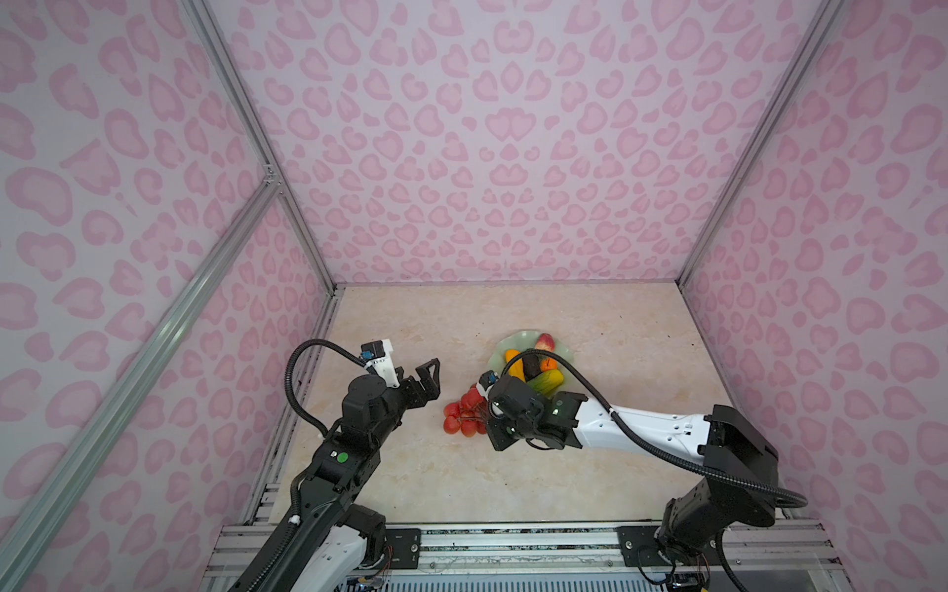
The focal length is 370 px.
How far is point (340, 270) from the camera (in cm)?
122.5
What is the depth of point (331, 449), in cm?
54.8
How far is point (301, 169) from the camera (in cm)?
96.1
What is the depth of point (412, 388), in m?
0.661
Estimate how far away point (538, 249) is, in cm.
117.1
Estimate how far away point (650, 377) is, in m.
1.008
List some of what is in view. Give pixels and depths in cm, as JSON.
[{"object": "aluminium frame diagonal bar", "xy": [269, 185], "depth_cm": 91.4}]
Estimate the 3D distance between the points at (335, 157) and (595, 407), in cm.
85.6
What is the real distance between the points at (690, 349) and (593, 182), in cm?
55.0
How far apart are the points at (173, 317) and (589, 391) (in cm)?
71.7
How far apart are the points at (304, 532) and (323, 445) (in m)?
0.117
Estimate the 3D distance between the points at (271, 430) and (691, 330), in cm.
121.6
